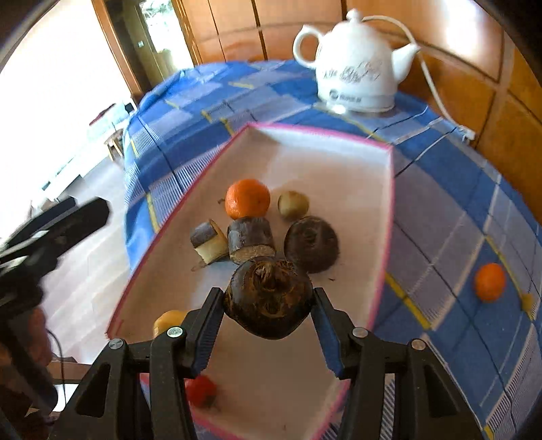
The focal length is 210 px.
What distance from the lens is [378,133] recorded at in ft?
0.81

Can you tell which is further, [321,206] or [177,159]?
[177,159]

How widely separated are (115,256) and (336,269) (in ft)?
3.84

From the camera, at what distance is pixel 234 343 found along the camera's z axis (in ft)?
0.47

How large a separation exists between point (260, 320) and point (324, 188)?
15.7cm

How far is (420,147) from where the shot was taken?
22.2 centimetres

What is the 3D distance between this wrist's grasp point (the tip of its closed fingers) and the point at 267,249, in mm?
36

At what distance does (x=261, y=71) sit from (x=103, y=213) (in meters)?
0.66

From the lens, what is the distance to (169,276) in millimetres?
184

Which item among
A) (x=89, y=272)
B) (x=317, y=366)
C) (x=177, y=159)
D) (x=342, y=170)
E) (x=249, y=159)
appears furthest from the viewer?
(x=89, y=272)

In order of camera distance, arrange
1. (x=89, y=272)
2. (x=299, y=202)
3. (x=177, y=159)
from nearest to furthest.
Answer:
(x=299, y=202) → (x=177, y=159) → (x=89, y=272)

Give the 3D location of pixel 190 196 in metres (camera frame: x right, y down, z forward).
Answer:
(-0.079, -0.041, 0.203)

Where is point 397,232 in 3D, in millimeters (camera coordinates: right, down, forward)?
(125, -4, 171)

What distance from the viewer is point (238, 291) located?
10.1 cm

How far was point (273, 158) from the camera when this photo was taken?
24.3 cm

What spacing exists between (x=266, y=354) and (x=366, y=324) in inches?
2.92

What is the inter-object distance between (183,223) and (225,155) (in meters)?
0.10

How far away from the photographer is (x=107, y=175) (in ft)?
4.77

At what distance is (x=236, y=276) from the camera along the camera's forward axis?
107 mm

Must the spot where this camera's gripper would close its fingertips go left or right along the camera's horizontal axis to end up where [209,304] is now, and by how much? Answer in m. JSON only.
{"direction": "left", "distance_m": 0.029}

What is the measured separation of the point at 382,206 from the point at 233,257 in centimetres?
14.7

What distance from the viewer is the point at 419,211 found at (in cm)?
17.8

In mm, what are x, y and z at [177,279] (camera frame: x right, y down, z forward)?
(-84, 40, 181)

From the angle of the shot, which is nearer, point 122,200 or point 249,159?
point 249,159

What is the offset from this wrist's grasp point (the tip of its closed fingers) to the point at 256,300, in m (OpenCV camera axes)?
(-0.006, -0.006, -0.032)

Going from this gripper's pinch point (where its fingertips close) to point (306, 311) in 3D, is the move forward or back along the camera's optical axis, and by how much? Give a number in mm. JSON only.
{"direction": "back", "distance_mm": 28}

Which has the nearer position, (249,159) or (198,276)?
(198,276)
